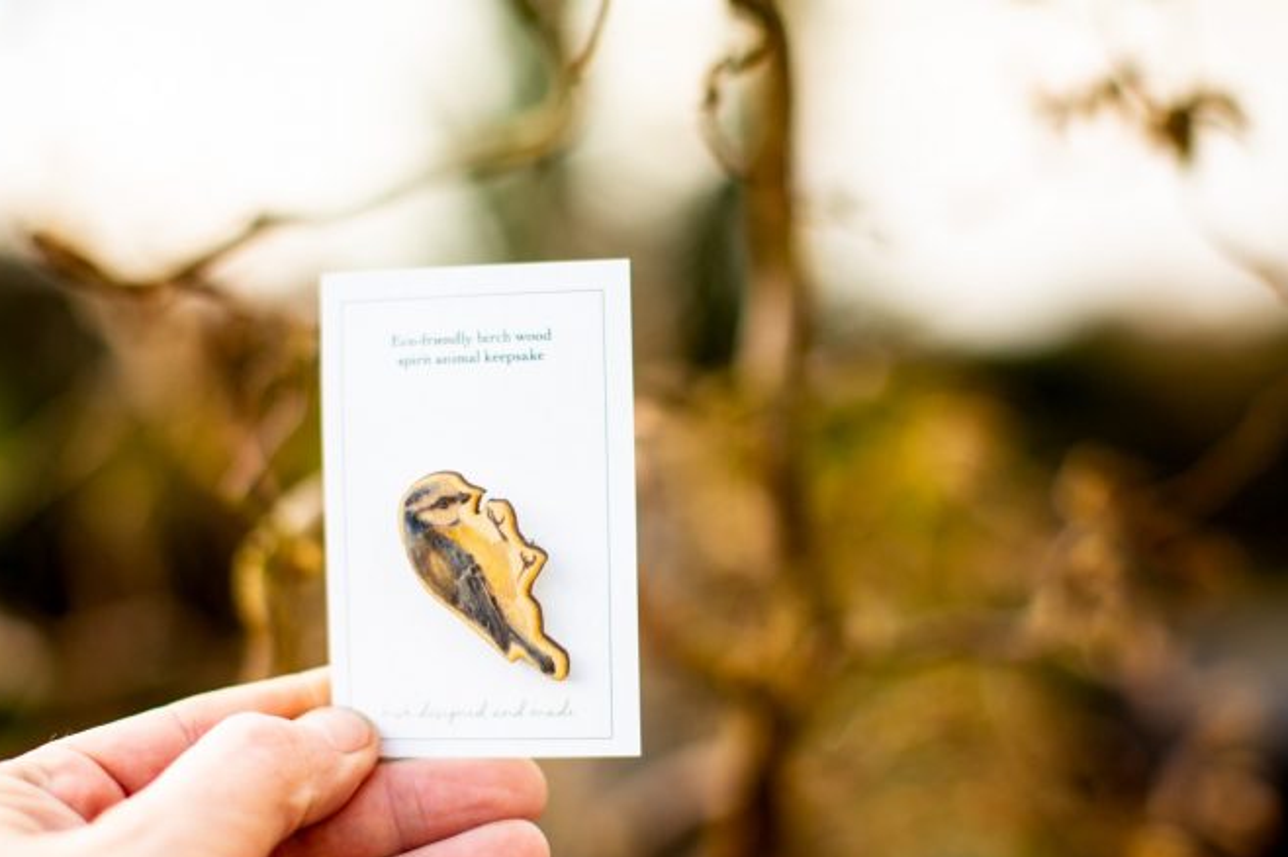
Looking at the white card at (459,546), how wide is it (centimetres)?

Just about 5.3 centimetres.

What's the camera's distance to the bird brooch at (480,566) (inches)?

10.3 inches or so.

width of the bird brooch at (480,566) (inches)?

Around 0.7 inches across.

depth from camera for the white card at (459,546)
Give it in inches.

10.3 inches.

